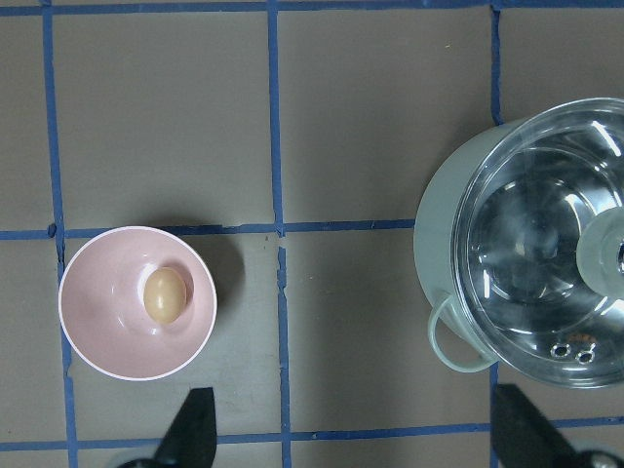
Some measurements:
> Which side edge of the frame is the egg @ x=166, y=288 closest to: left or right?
Left
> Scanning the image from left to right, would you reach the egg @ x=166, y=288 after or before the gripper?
Before
